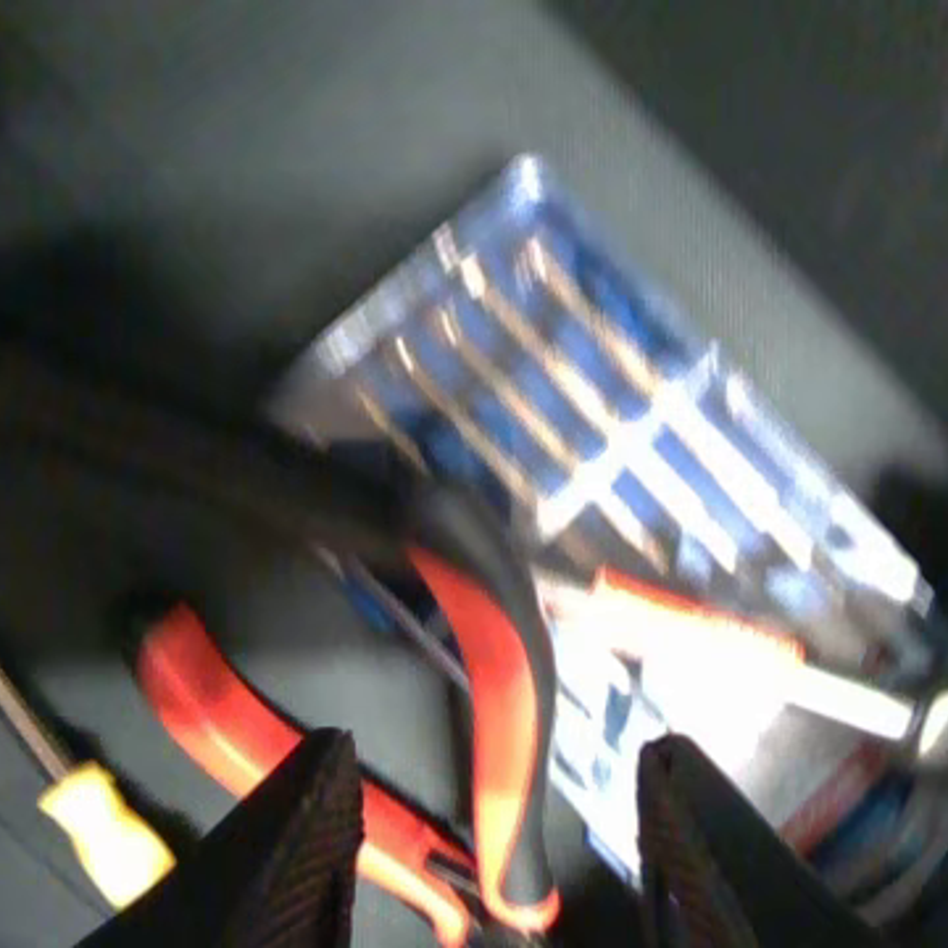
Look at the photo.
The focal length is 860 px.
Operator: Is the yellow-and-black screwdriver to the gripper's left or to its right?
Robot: Left.
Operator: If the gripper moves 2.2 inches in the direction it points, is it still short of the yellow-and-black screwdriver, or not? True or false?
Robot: False.
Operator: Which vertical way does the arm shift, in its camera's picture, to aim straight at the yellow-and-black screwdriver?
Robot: Down.
